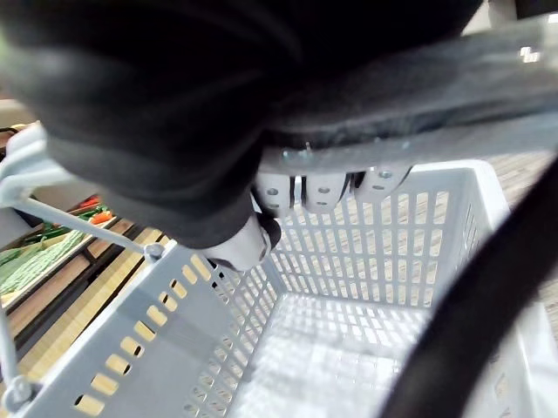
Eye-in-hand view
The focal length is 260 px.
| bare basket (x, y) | (366, 235) |
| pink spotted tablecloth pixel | not in this picture |
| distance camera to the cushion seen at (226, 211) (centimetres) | not in this picture |
